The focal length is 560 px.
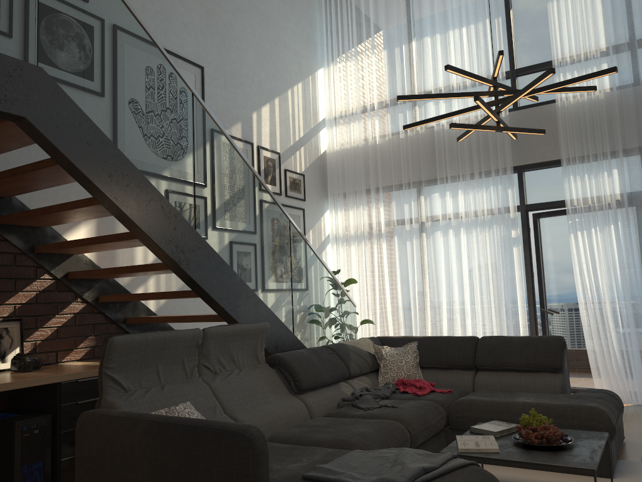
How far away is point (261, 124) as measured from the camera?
6.16m

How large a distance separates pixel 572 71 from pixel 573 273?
212cm

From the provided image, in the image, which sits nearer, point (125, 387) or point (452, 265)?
point (125, 387)

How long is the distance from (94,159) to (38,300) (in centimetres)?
146

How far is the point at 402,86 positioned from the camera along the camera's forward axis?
22.4 ft

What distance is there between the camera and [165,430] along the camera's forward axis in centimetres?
227

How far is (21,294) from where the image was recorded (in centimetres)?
369

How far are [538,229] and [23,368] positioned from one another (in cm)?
519

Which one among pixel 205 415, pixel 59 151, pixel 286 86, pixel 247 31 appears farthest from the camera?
pixel 286 86

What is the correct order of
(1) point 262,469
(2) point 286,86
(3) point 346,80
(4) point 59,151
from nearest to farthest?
(1) point 262,469, (4) point 59,151, (2) point 286,86, (3) point 346,80

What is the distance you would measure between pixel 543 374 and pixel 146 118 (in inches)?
130

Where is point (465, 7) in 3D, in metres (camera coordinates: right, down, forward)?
(1.66, -2.68, 6.39)

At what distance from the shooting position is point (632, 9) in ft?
17.9

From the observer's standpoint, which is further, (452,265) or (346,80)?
(346,80)

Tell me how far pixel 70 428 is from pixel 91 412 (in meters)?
0.87

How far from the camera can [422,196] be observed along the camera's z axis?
21.7ft

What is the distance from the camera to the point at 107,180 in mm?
2908

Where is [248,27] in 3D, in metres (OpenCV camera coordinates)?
(-0.80, -2.35, 6.12)

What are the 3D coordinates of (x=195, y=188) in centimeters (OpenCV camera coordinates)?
(-80, -33, 352)

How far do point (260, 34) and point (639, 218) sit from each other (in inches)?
173

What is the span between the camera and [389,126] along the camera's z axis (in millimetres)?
6852

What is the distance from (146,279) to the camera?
459 cm

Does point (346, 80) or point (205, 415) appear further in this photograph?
point (346, 80)
